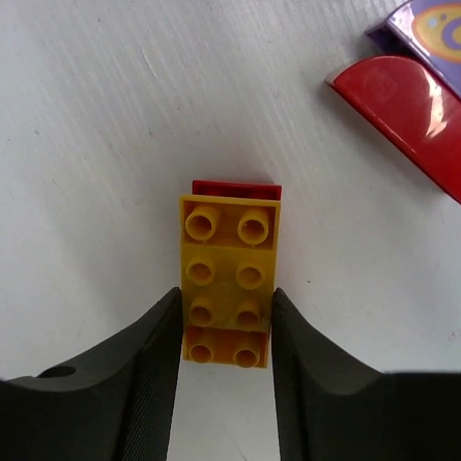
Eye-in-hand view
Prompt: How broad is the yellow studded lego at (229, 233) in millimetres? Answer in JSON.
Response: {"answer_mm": 31}

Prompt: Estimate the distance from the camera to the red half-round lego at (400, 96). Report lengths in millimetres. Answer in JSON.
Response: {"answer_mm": 114}

